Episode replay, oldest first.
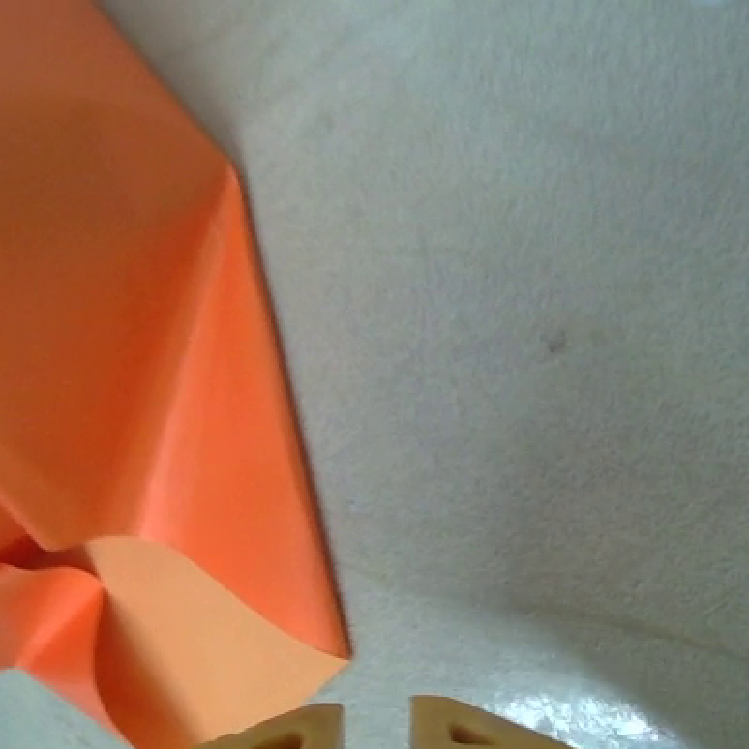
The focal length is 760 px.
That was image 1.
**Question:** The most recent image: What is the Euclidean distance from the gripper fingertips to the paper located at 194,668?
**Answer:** approximately 7.2 centimeters

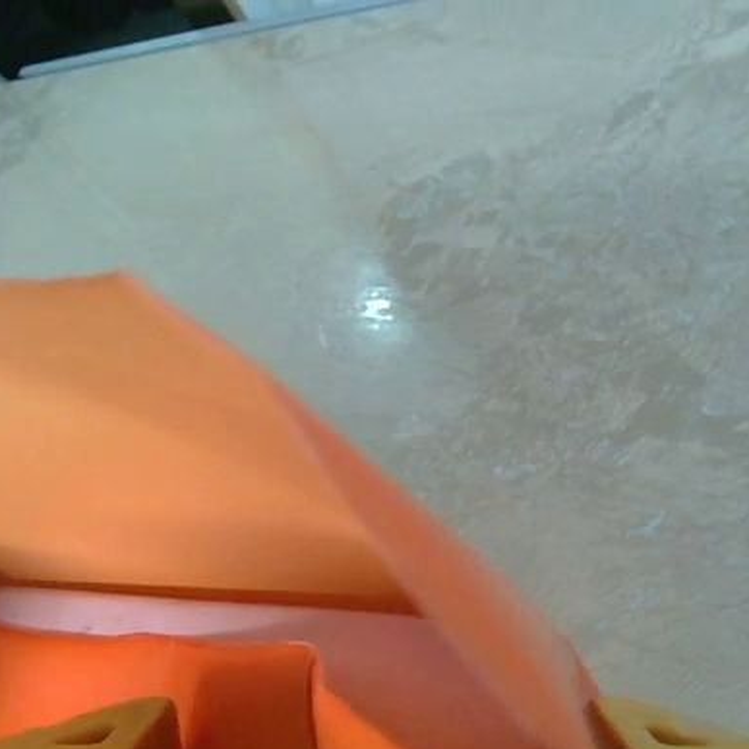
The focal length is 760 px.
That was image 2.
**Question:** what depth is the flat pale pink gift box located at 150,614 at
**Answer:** approximately 10.9 centimeters

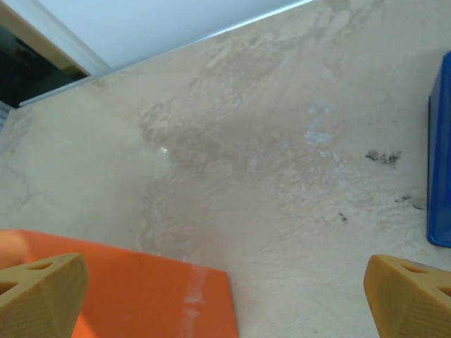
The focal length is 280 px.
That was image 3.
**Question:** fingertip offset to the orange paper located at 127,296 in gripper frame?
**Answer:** 5.8 centimeters to the left, 6.8 centimeters down and 4.1 centimeters forward

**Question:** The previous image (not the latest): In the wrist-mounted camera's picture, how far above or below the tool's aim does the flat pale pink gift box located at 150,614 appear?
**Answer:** 0.4 centimeters up

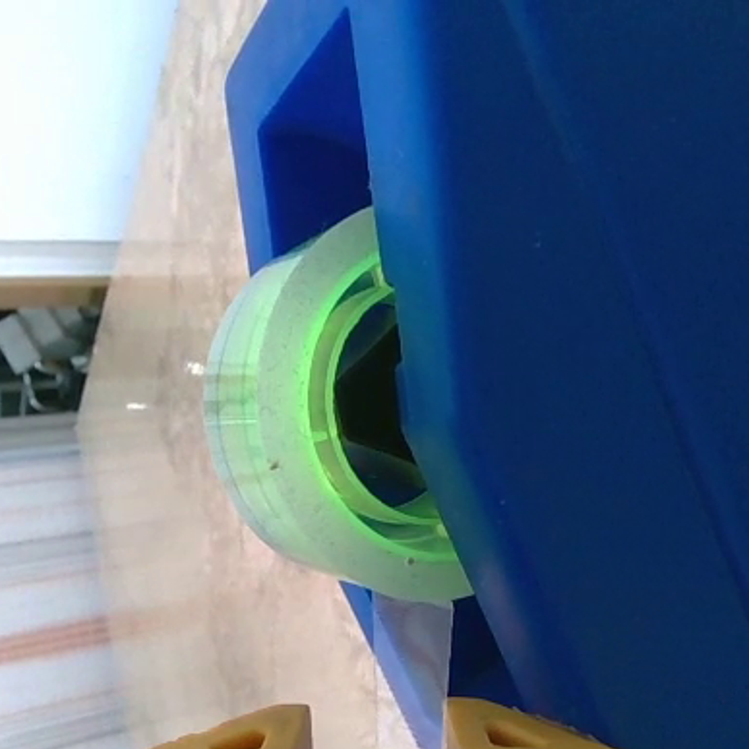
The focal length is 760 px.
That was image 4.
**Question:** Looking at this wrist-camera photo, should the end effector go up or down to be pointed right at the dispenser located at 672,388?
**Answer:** up

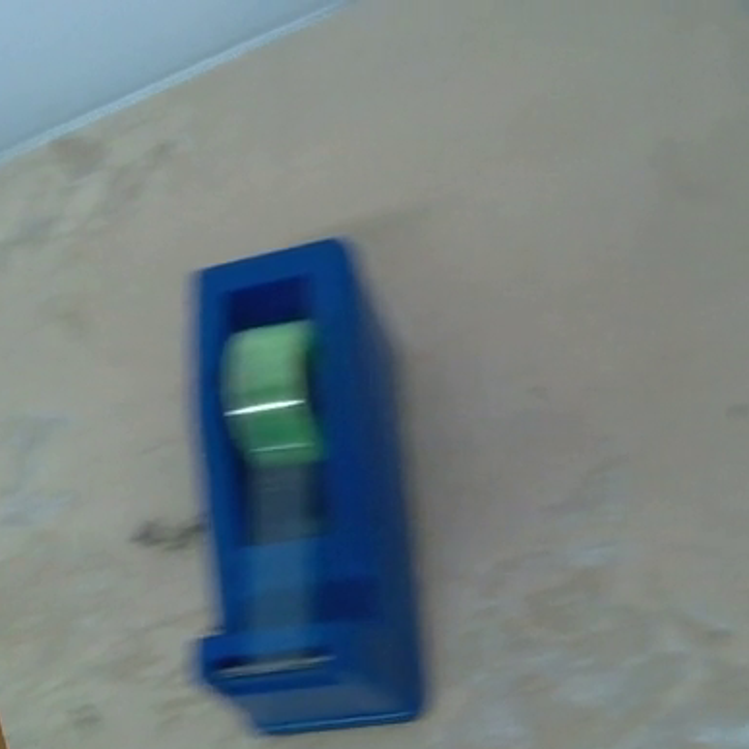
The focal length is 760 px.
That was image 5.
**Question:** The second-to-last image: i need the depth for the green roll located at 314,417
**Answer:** approximately 7.8 centimeters

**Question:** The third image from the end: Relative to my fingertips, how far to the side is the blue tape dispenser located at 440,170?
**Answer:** 17.0 centimeters to the right

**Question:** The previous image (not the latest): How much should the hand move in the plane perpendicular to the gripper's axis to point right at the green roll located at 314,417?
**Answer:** 0.7 centimeters to the left and 4.1 centimeters up

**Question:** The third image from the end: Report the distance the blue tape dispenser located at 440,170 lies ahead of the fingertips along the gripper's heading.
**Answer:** approximately 12.8 centimeters

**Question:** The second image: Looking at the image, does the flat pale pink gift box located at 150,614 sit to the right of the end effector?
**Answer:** nope

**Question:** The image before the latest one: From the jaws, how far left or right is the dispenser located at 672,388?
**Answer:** 3.0 centimeters to the right

